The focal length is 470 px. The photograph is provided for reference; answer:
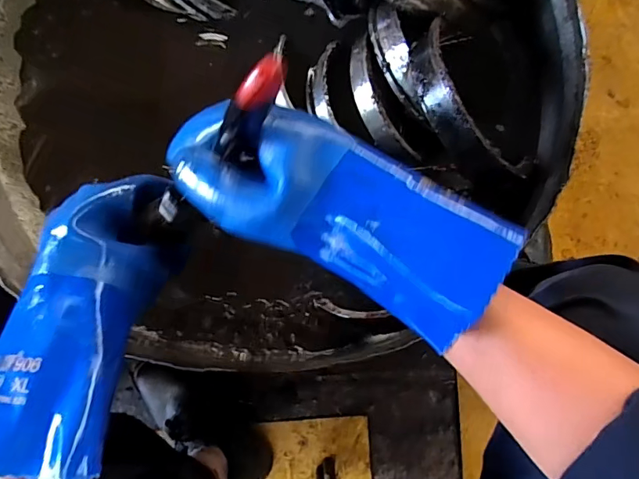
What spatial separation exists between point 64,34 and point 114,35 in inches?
1.96

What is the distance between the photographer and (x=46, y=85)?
20.76 inches

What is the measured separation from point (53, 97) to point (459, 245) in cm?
47.6

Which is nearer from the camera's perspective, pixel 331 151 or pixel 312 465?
pixel 331 151

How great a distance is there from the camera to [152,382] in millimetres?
768

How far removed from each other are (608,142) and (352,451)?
704 millimetres

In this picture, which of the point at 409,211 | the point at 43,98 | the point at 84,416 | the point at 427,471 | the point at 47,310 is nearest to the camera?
the point at 409,211

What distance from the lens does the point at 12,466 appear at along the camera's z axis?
0.29 m

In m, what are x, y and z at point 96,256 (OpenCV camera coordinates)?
(-0.153, 0.013, 0.344)

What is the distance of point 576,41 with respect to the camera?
407mm

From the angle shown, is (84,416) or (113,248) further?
(113,248)

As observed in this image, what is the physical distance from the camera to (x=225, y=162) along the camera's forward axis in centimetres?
29.6

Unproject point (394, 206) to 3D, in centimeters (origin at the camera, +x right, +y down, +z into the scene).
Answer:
(4.4, -1.9, 26.6)

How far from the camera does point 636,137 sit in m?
0.77

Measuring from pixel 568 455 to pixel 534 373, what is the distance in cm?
4.8

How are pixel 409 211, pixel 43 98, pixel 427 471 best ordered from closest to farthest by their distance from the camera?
pixel 409 211, pixel 43 98, pixel 427 471

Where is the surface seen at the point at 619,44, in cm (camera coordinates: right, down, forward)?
(53.8, -34.9, 79.2)

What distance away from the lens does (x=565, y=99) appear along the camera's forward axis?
0.42m

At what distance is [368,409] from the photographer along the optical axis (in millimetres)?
795

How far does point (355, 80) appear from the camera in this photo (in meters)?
0.48

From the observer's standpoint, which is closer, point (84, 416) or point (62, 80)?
point (84, 416)

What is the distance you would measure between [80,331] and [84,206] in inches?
3.45

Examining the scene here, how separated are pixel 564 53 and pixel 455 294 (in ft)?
1.03
